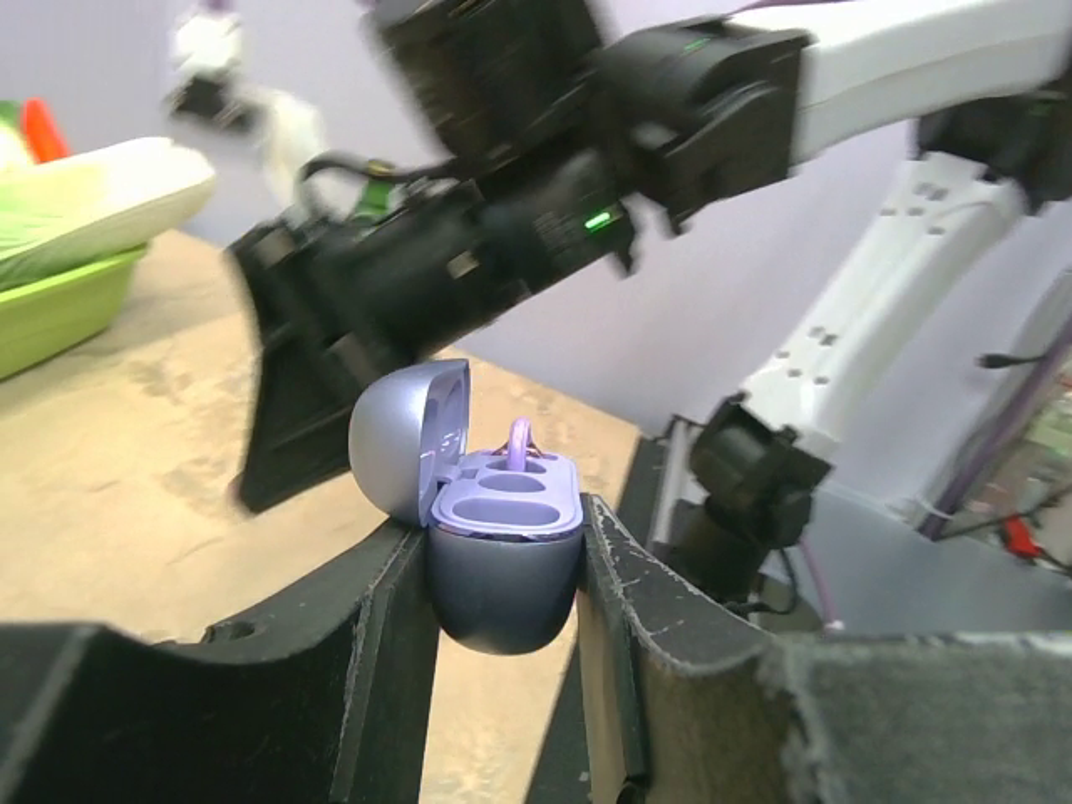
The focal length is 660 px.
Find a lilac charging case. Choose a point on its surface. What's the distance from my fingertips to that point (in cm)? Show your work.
Where the fingertips would meet: at (510, 515), depth ~ 14.8 cm
Lilac charging case: at (505, 528), depth ~ 10.6 cm
Forward = object depth - fingertip depth = 10.6 - 14.8 = -4.2 cm
Right of the fingertips ~ 0.1 cm
Down from the fingertips ~ -0.5 cm
Distance = sqrt(forward**2 + right**2 + down**2) = sqrt((-4.2)**2 + 0.1**2 + (-0.5)**2) = 4.2 cm
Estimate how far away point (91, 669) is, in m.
0.036
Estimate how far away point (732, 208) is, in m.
0.683
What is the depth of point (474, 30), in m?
0.200
